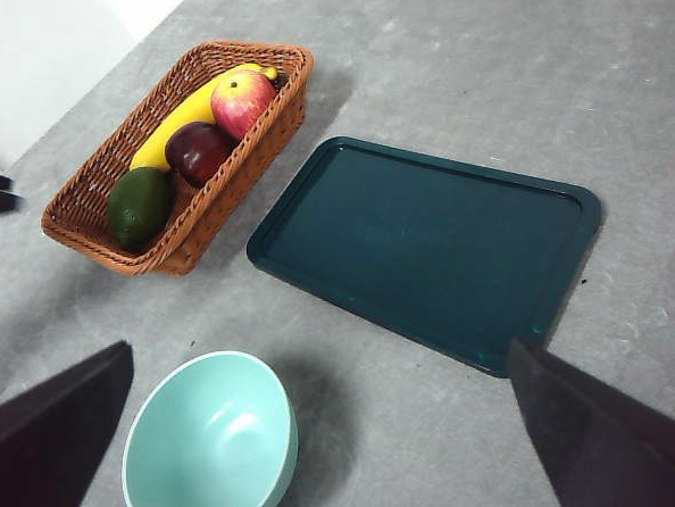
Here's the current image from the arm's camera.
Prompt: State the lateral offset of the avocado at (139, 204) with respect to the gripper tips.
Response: left 17.9 cm

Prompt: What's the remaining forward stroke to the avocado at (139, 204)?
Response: about 37.9 cm

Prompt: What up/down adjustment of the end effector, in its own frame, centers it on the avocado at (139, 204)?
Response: down 8.5 cm

